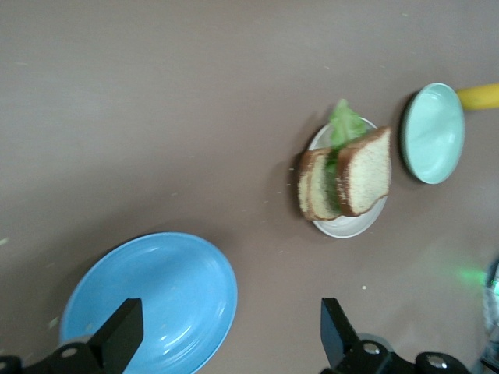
If the end effector should aim straight at the slice at (362, 177), what in-plane move is needed?
a) right 16.5 cm and up 5.8 cm
b) left 16.5 cm and up 5.8 cm
c) right 16.5 cm and down 5.8 cm
d) left 16.5 cm and down 5.8 cm

a)

10 cm forward along the gripper axis — would that still leave it short of the slice at (362, 177)?
a) No
b) Yes

b)

How far do I need to slide sideways to line up with the blue plate at (182, 278)?
a) right 7.9 cm
b) left 7.9 cm

b)

How far does the hand need to go straight ahead to be even with the blue plate at (182, 278)?
a) 14.0 cm
b) 21.6 cm

b)

